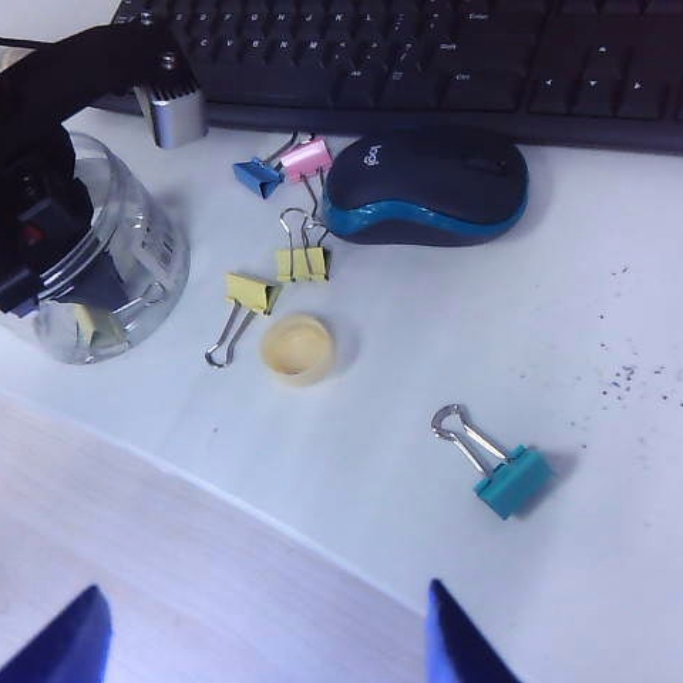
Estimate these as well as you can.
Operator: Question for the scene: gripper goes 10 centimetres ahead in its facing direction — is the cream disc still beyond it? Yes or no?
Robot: yes
